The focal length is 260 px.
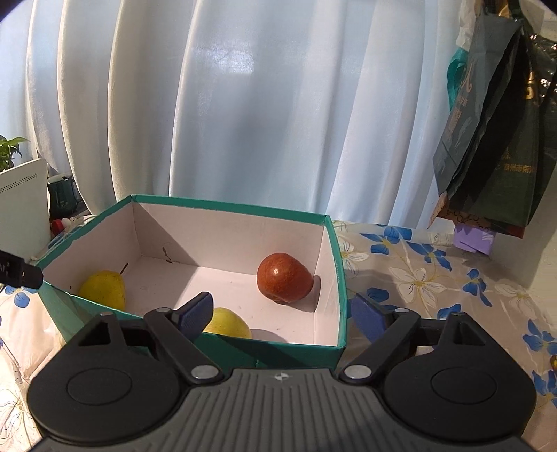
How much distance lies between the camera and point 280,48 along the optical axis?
0.392 metres

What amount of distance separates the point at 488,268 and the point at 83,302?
26.59 inches

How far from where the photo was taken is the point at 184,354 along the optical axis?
0.204ft

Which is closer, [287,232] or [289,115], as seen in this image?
[287,232]

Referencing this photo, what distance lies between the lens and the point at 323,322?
248 mm

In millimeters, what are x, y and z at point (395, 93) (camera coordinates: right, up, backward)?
(225, 280, -423)

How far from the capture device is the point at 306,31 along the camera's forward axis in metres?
0.376

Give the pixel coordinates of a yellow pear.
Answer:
(103, 289)

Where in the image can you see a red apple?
(284,277)

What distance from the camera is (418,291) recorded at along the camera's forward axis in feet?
1.207

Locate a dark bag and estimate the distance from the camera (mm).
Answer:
(494,139), 248 mm

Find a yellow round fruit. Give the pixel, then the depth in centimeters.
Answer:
(226, 323), 22.0 centimeters

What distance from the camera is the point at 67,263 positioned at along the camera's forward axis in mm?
212

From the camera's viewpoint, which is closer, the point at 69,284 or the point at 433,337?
the point at 433,337

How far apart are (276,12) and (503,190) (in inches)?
19.16

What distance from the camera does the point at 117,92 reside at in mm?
363

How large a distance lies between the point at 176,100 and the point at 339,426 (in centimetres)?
50.9

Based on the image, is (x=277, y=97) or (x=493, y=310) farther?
(x=277, y=97)

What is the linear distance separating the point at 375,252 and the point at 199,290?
311 millimetres

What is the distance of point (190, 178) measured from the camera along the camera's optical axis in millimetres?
496

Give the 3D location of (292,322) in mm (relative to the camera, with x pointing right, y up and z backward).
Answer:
(13, -105, -300)
